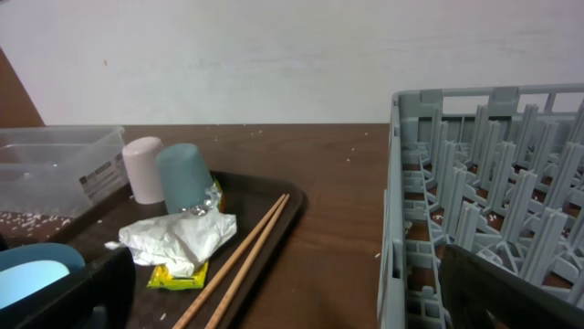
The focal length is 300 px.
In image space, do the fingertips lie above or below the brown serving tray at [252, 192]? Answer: Below
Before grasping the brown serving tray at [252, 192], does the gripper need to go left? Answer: Yes
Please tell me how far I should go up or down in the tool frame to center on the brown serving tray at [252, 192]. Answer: 0.150 m down
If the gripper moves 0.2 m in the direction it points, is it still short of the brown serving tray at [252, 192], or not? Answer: Yes
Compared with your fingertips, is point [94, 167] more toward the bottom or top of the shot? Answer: Top
